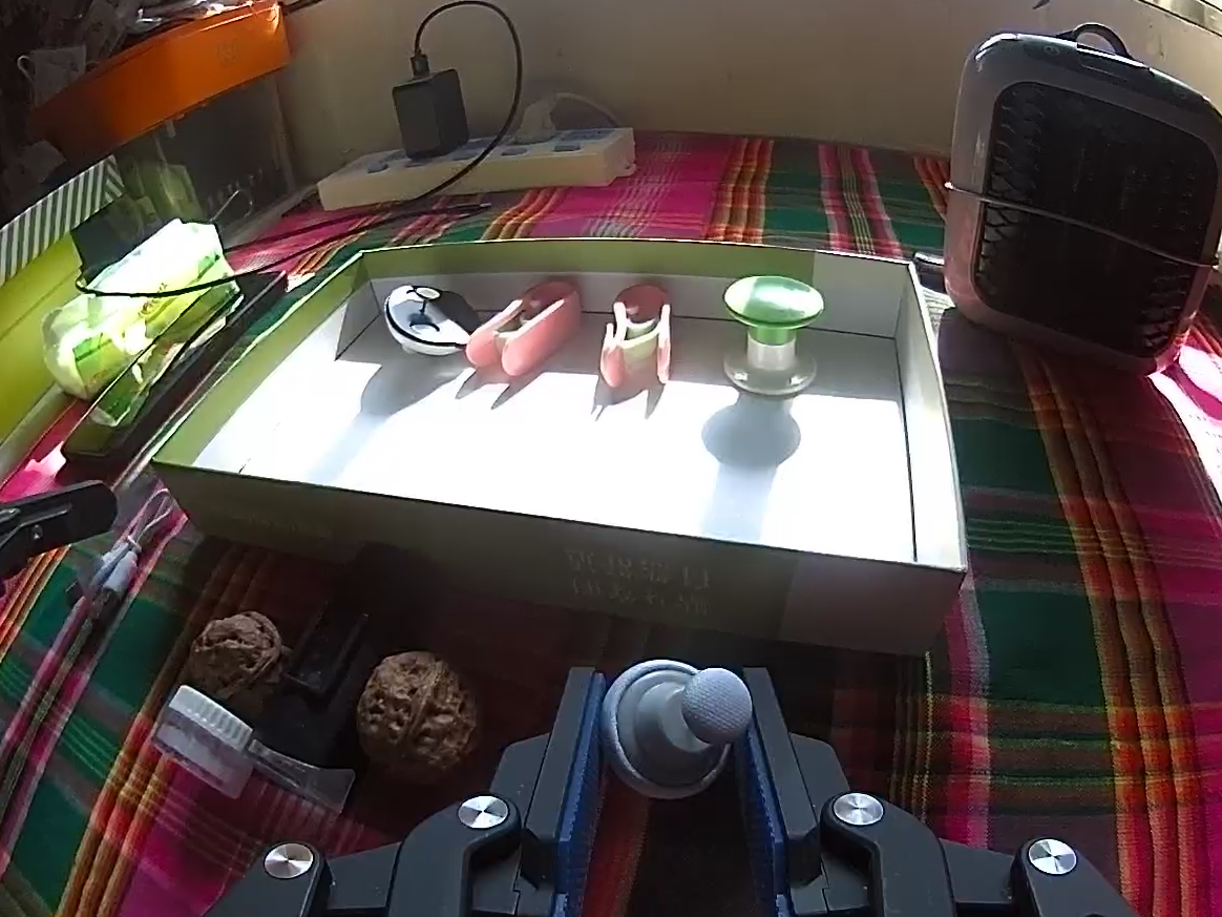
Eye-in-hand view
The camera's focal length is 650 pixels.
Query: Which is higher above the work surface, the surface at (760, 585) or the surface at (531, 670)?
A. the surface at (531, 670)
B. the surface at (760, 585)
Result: B.
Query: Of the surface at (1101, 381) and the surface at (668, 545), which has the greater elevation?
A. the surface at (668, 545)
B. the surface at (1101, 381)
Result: A.
